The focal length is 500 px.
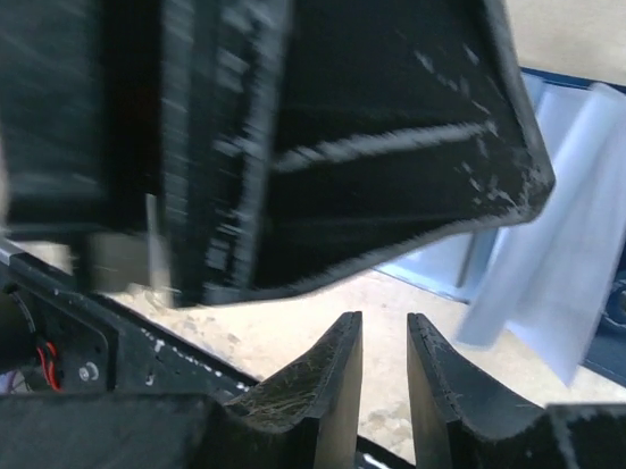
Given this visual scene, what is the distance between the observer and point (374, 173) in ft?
0.275

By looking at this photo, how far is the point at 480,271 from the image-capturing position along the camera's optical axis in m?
0.204

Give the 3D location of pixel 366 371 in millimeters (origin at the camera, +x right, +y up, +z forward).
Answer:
(29, -73, 258)

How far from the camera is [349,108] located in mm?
77

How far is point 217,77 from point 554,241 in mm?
157

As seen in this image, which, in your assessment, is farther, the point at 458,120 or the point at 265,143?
the point at 458,120

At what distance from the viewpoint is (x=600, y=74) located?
17.0cm

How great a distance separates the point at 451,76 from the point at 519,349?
0.163 m

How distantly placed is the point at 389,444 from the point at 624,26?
0.730 ft

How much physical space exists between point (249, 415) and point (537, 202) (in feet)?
0.252

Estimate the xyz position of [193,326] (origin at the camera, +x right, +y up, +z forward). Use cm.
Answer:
(-7.4, -5.9, 32.8)

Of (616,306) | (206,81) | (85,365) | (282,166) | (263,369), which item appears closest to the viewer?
(206,81)

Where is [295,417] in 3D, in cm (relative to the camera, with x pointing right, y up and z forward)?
(-0.2, -2.5, 6.9)

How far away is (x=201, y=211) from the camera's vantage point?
64 millimetres

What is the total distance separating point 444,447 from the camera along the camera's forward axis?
5.5 centimetres

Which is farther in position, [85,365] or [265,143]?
[85,365]

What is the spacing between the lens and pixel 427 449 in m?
0.073

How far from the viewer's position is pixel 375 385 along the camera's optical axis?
0.256m

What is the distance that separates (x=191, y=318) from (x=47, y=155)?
28.0 centimetres

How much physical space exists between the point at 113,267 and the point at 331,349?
0.055 m

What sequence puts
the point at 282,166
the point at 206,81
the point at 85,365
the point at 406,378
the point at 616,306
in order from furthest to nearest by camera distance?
the point at 85,365, the point at 406,378, the point at 616,306, the point at 282,166, the point at 206,81

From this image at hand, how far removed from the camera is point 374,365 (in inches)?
10.02

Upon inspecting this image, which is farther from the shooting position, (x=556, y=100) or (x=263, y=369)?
(x=263, y=369)
